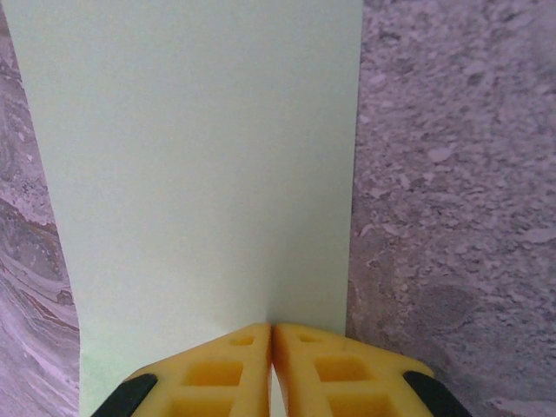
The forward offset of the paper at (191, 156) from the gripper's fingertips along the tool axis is 1.2 cm.
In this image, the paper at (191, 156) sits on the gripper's left.
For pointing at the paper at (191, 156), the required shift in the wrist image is up.
